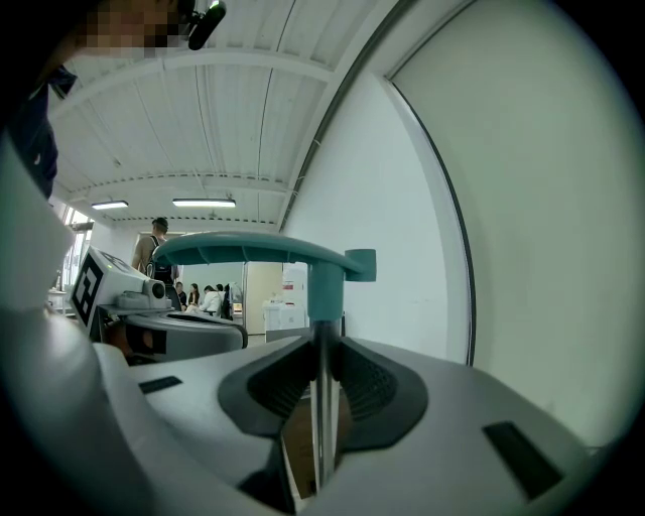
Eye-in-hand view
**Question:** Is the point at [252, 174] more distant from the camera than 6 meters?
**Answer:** no

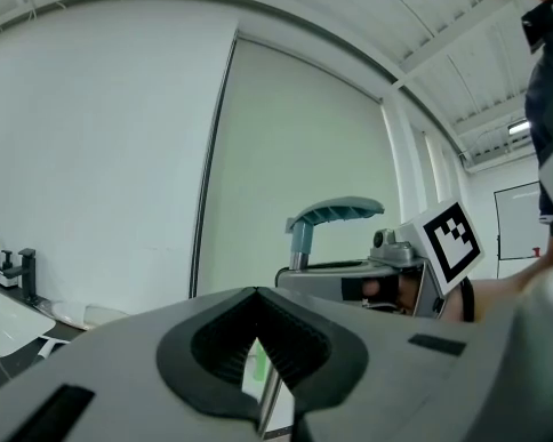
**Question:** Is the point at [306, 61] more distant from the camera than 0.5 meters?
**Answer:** yes

